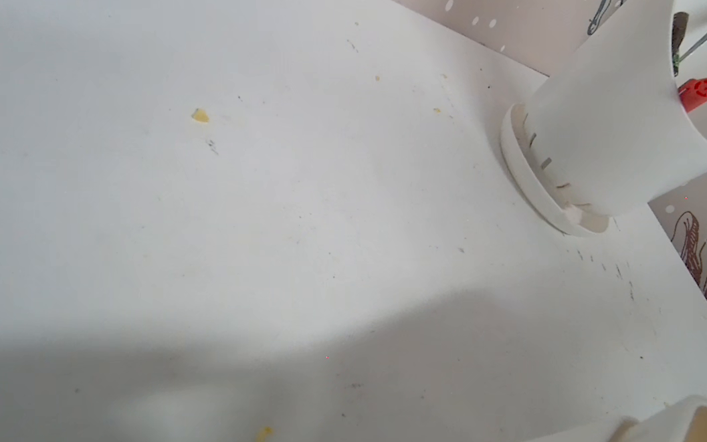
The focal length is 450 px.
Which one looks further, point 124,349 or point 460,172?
point 460,172

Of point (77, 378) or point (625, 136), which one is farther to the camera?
point (625, 136)

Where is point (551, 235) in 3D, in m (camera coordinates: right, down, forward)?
(0.147, 0.011, 0.347)

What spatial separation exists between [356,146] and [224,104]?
0.076 meters

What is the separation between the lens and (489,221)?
0.983 feet

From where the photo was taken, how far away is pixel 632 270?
1.358 ft

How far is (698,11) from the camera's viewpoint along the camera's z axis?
0.333 metres

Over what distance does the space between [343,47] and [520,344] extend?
199 mm

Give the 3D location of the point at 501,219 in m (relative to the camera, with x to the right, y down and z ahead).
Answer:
(0.099, 0.000, 0.311)

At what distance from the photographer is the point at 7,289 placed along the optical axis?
115 mm

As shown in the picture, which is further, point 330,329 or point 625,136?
point 625,136

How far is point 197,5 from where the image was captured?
227 mm

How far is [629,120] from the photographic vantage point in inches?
11.59

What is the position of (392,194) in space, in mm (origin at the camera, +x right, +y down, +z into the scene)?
(21, -13, 248)

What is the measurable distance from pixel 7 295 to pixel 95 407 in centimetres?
3.7

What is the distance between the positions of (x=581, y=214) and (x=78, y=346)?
0.339 metres

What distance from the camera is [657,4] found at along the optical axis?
285 mm

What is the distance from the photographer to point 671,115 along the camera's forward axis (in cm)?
28.0

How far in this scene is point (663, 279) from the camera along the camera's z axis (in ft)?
1.490

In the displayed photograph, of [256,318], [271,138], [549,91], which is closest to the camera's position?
[256,318]

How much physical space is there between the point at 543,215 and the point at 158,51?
281 millimetres

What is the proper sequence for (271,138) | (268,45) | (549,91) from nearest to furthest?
(271,138), (268,45), (549,91)

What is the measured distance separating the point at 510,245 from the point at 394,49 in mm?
155
